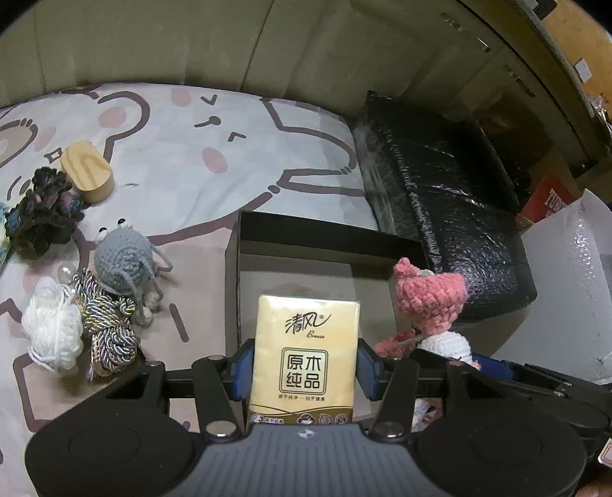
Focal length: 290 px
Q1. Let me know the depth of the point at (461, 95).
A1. 15.1 in

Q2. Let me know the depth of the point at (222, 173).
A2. 12.0 in

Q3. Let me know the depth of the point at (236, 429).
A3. 2.4 in

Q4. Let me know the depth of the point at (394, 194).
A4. 13.1 in

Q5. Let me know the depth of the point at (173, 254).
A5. 9.8 in

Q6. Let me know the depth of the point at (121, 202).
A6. 9.7 in

